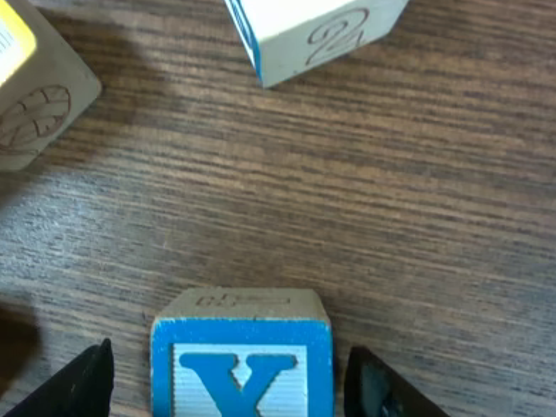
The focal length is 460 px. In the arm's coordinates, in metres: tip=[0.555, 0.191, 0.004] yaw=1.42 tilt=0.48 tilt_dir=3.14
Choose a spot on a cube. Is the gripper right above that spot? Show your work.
Cube: pixel (241, 338)
Spot straight below the gripper: (227, 368)
Error right in the image: about 0.004 m
Error up in the image: about 0.013 m
Image right, in the arm's axes = (cos(yaw), sin(yaw)) = (cos(1.42), sin(1.42)) = (0.150, 0.989)
Image up, in the arm's axes = (-sin(yaw), cos(yaw)) = (-0.989, 0.150)
Move = error right * image right + error up * image up = 0.004 * (0.150, 0.989) + 0.013 * (-0.989, 0.150) = (-0.012, 0.006) m
New position = tip + move = (0.555, 0.191) + (-0.012, 0.006) = (0.543, 0.197) m
Length of the move = sqrt((-0.012)^2 + 0.006^2) = 0.013 m
Lined up (within 0.02 m)? 0.013 < 0.02, so yes
